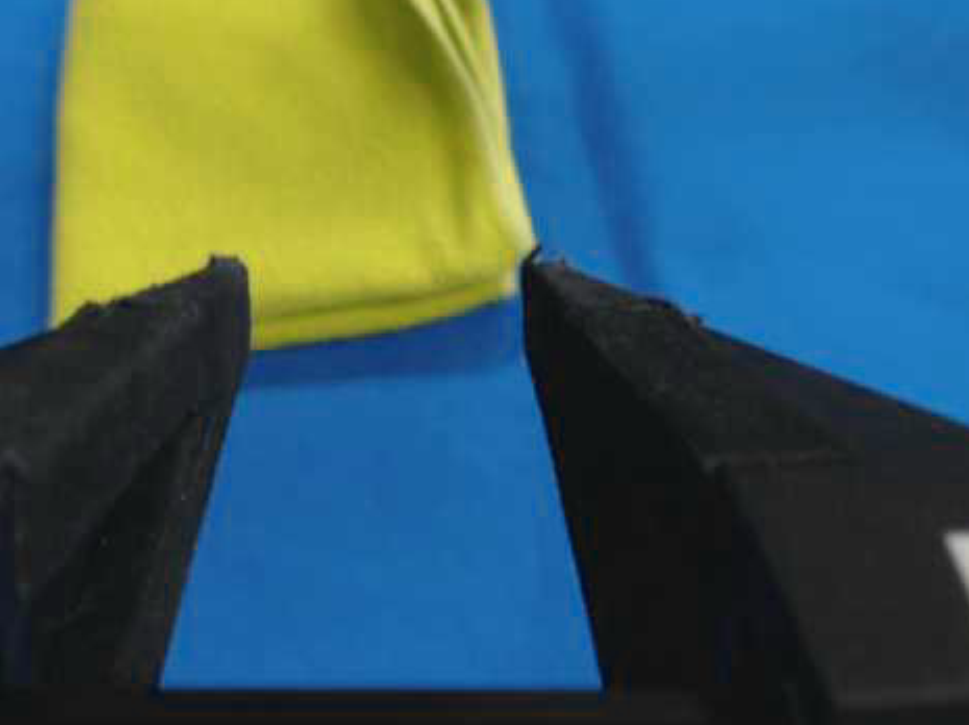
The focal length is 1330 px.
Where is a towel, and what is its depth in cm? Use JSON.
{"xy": [294, 115], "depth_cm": 42.4}
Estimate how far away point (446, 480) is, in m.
0.37
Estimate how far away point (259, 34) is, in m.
0.44
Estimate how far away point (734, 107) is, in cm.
43.0
